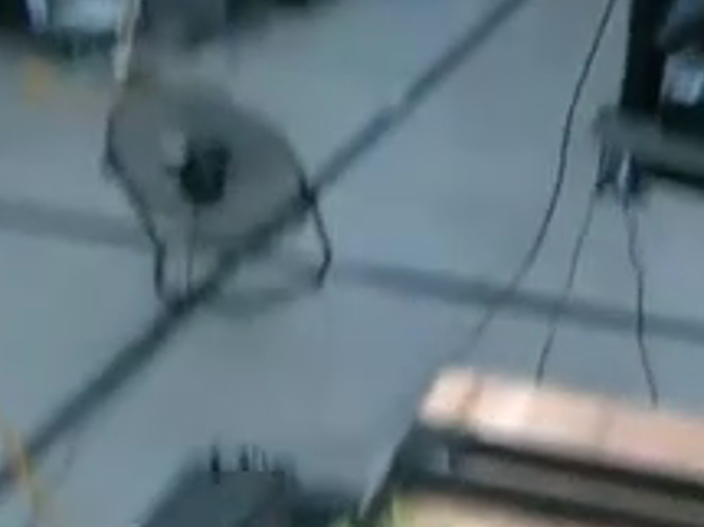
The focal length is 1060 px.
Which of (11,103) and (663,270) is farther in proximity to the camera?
(11,103)

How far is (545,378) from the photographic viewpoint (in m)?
2.531

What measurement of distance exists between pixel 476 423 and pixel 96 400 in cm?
175.8

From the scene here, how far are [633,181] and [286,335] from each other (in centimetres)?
163.0

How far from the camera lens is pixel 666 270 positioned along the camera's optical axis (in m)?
2.962

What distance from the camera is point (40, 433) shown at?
8.017 feet

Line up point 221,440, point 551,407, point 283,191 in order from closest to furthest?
point 551,407 < point 221,440 < point 283,191

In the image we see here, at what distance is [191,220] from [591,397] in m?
2.052

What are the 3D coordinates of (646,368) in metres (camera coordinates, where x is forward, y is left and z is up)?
(2.548, -0.730, -0.258)

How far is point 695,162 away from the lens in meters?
1.142

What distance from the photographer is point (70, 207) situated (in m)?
3.487

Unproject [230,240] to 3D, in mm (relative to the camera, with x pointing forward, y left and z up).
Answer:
(2927, 316, 59)

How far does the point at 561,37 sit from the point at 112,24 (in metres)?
2.001

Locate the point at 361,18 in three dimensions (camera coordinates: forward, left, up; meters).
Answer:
(5.255, -0.065, 1.192)

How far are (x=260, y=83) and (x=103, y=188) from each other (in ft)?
3.573

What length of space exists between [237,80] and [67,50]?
0.876m

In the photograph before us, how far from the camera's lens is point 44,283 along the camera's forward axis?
306.1 cm

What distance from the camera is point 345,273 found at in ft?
9.995

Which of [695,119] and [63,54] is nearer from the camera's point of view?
[695,119]

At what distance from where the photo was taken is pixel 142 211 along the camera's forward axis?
9.646 feet

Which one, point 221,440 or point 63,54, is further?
point 63,54

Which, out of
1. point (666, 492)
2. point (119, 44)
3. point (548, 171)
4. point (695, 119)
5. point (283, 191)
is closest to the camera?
point (666, 492)

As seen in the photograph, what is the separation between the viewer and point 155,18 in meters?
5.122
